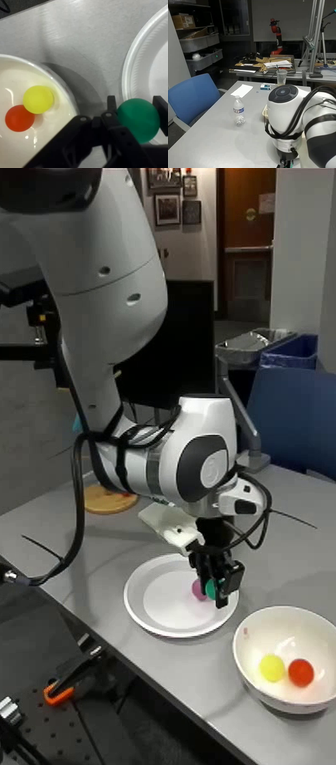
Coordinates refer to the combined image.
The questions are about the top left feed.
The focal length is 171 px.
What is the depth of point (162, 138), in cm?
25.0
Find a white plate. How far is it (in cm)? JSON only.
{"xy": [136, 70], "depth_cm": 23.1}
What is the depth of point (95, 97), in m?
0.27
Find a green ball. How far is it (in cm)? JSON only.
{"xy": [138, 120], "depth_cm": 14.3}
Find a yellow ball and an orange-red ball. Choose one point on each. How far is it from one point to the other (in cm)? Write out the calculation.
Yellow ball: at (38, 99), depth ≈ 23.6 cm
Orange-red ball: at (19, 118), depth ≈ 24.9 cm
Difference across the image ≈ 4.2 cm
Depth difference = 24.9 - 23.6 = 1.3 cm
Distance = √(difference across the image² + depth difference²) = √(4.2² + 1.3²) = 4.4 cm
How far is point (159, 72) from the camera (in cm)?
23.9
